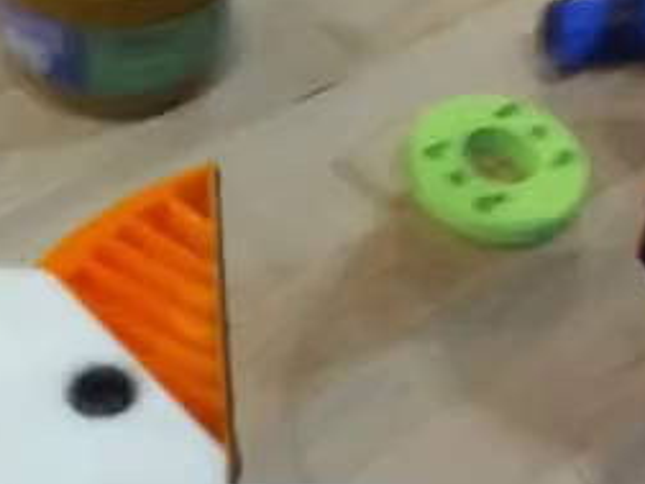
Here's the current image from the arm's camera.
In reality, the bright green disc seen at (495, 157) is 86 millimeters wide.
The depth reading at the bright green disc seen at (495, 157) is 492 millimeters.
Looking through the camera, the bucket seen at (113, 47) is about 454 millimeters away.
